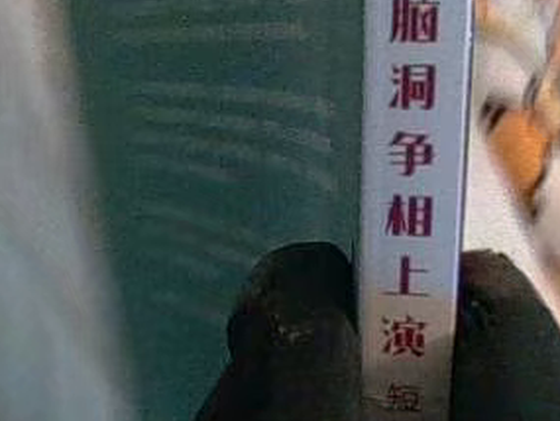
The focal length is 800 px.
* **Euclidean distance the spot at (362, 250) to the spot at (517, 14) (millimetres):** 717
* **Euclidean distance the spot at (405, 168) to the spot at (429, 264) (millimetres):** 9
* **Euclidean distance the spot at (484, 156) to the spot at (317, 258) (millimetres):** 532
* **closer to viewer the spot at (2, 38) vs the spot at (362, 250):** spot at (362, 250)
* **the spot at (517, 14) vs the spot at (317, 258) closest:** spot at (317, 258)
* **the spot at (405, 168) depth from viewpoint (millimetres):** 68
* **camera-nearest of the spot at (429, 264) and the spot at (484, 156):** spot at (429, 264)
